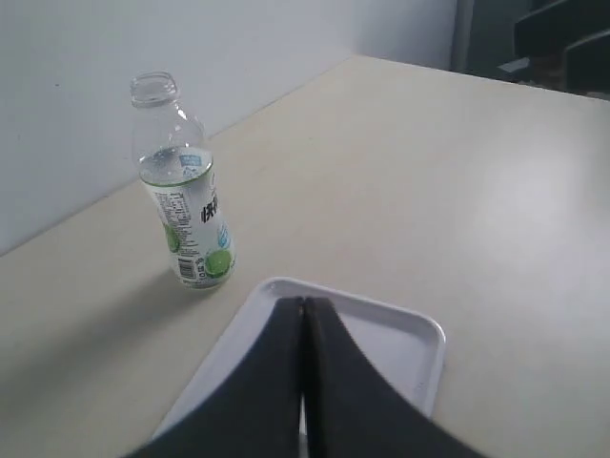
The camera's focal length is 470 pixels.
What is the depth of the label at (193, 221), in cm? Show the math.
True size: about 5.7 cm
Opposite edges: (165, 231), (221, 212)
Size in the image = sqrt((221 - 165)^2 + (231 - 212)^2) = 59 px
Distance from the camera = focal length * true size / size in the image = 470 * 5.7 / 59 = 45.4 cm
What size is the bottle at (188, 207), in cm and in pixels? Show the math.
True size: about 22.4 cm
Opposite edges: (145, 73), (213, 286)
Size in the image = sqrt((213 - 145)^2 + (286 - 73)^2) = 224 px
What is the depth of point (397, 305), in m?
0.469
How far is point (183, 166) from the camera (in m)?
0.416
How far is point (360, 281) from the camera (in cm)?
49.7
